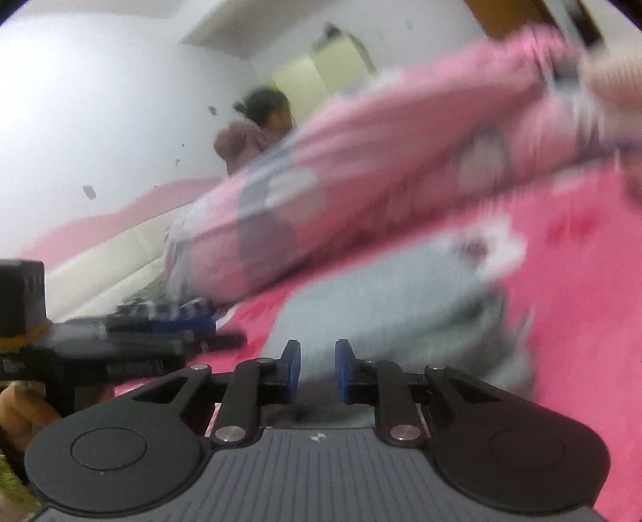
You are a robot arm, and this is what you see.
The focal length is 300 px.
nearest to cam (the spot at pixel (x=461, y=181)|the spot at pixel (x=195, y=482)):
the spot at pixel (x=195, y=482)
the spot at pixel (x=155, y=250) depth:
49 inches
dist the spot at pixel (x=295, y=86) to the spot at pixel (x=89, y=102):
58 inches
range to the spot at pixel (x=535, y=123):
17 inches
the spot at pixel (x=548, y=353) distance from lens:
7 inches
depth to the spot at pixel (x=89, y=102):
43 inches
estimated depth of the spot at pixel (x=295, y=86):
76 inches
